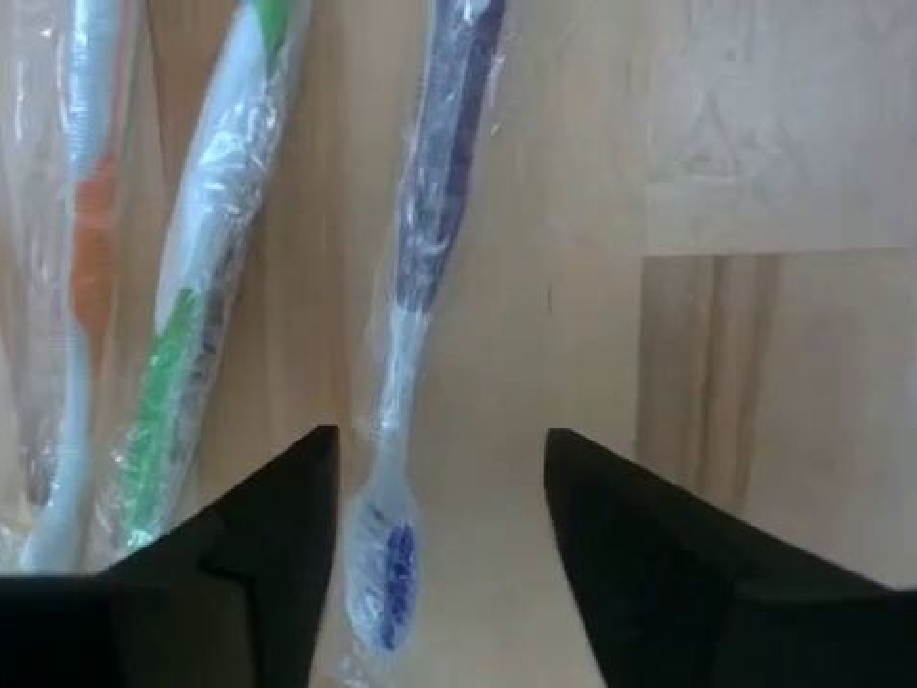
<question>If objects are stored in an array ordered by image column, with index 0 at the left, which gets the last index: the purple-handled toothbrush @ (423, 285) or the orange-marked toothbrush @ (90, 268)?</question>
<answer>the purple-handled toothbrush</answer>
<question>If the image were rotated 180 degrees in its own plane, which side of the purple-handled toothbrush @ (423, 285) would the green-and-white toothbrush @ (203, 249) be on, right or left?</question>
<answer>right</answer>
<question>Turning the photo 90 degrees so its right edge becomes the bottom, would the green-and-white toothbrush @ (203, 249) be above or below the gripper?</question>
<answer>above</answer>
